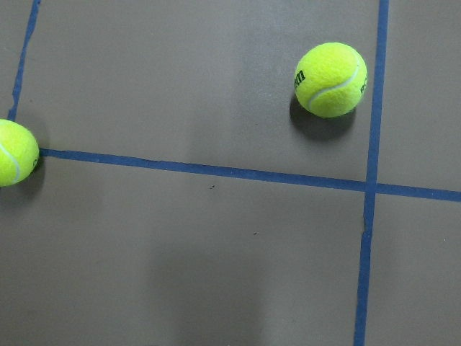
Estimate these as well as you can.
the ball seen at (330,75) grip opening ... 6.4 centimetres
